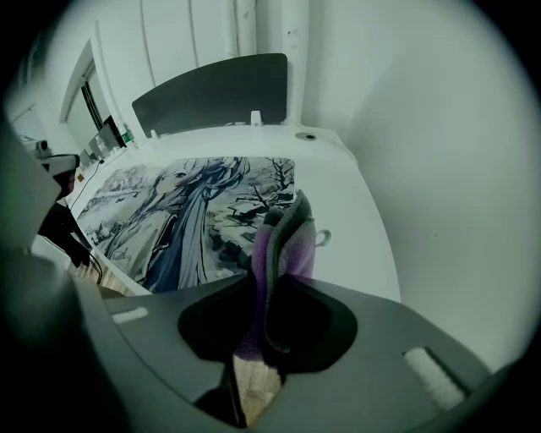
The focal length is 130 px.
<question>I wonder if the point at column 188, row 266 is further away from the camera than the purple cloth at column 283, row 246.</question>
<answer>Yes.</answer>
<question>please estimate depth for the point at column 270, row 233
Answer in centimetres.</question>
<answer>10.7 cm.</answer>
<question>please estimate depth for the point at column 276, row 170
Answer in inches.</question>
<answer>9.7 in.</answer>
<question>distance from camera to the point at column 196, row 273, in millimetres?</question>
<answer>131 mm.</answer>
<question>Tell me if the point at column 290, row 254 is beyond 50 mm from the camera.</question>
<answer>Yes.</answer>
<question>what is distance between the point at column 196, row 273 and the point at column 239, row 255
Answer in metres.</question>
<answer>0.057 m.</answer>
